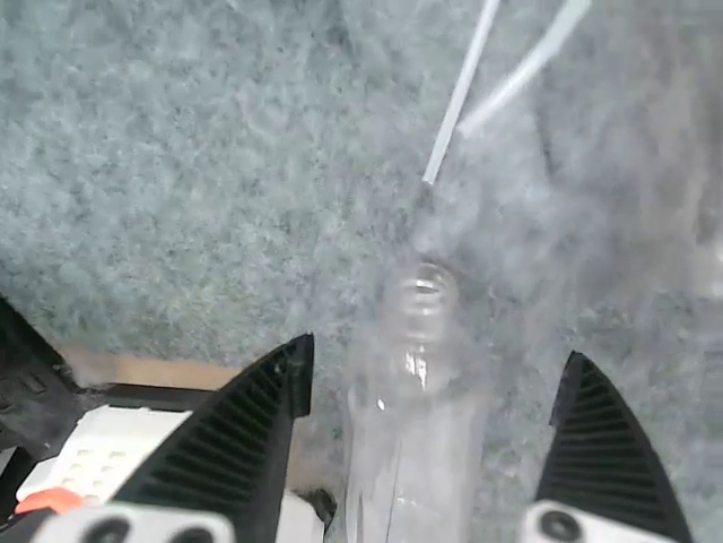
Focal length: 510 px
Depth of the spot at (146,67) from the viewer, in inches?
Depth: 5.3 in.
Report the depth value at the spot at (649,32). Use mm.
It's about 128 mm away.
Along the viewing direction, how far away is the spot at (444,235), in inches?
Somewhere near 6.1 in.
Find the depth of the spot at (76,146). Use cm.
Estimated at 14.2 cm.
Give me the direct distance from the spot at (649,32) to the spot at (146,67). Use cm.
Somewhere around 12.8 cm.
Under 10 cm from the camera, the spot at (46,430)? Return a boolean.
False
